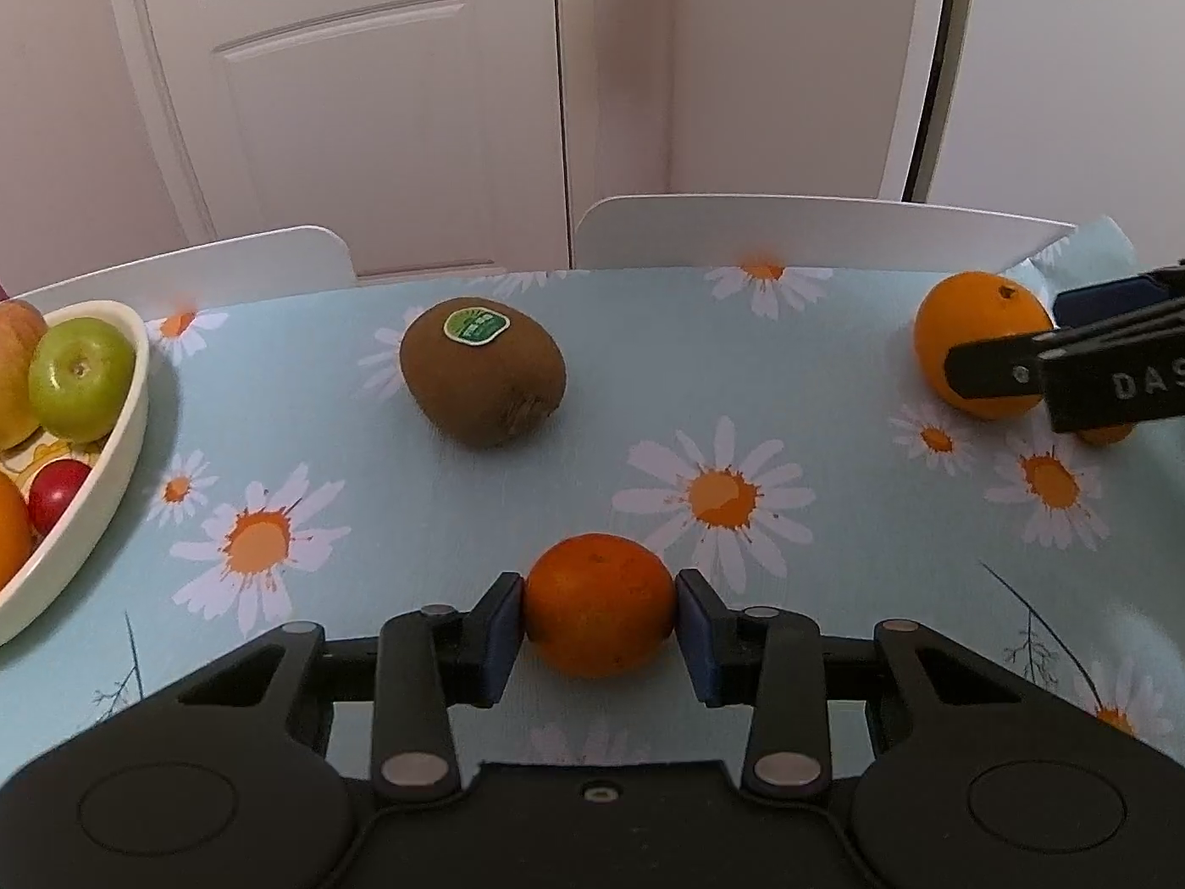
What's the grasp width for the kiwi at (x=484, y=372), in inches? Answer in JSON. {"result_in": 1.9}
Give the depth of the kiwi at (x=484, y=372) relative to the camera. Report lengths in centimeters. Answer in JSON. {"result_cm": 19.2}
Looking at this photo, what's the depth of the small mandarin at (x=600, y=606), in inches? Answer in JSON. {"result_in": 5.2}
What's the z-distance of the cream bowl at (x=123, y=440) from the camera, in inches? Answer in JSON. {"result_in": 7.0}
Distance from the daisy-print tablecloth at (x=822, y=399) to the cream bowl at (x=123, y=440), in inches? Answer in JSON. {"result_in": 10.1}
